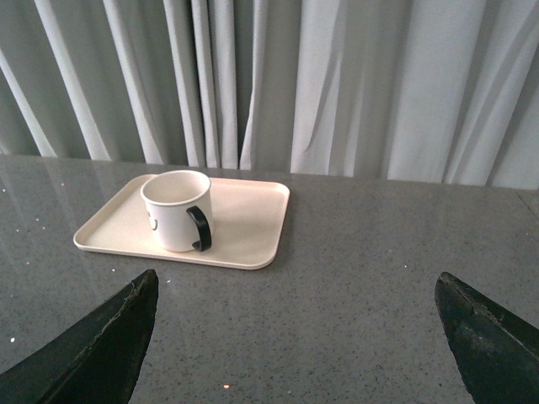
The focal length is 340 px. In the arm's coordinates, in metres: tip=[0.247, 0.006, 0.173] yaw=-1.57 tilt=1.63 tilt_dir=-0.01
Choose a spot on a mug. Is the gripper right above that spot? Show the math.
Mug: at (182, 229)
Where the gripper would land: below the image
Error right in the image ≈ -0.128 m
Error up in the image ≈ 0.304 m
Image right, in the arm's axes = (cos(yaw), sin(yaw)) = (cos(-1.57), sin(-1.57)) = (0.001, -1.000)
Image up, in the arm's axes = (-sin(yaw), cos(yaw)) = (1.000, 0.001)
Move = error right × image right + error up × image up = -0.128 × (0.001, -1.000) + 0.304 × (1.000, 0.001) = (0.304, 0.128) m
Target = tip + move = (0.247, 0.006) + (0.304, 0.128) = (0.551, 0.134) m
Length of the move = √(0.304² + 0.128²) = 0.330 m
Lined up (within 0.02 m)? 0.330 ≥ 0.02, so no
